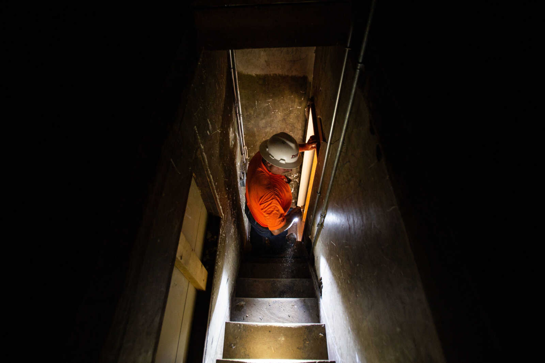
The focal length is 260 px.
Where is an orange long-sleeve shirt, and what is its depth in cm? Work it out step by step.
Position in the image: (266, 194)
Edges: (254, 155), (277, 228)
Apparent size = √((277 - 254)² + (228 - 155)²) = 77 px
True size ≈ 59.5 cm
Distance = focal length · true size / apparent size = 260 · 59.5 / 77 = 200.9 cm
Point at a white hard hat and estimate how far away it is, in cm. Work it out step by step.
Position in the image: (282, 151)
Edges: (261, 142), (302, 160)
Apparent size = √((302 - 261)² + (160 - 142)²) = 45 px
True size ≈ 33.2 cm
Distance = focal length · true size / apparent size = 260 · 33.2 / 45 = 191.8 cm
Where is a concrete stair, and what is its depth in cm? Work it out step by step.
Position in the image: (274, 341)
Edges: (224, 340), (326, 342)
Apparent size = √((326 - 224)² + (342 - 340)²) = 102 px
True size ≈ 63.4 cm
Distance = focal length · true size / apparent size = 260 · 63.4 / 102 = 161.6 cm
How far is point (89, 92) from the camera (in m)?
0.74
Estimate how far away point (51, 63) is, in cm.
70.5
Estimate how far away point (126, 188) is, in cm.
69.0
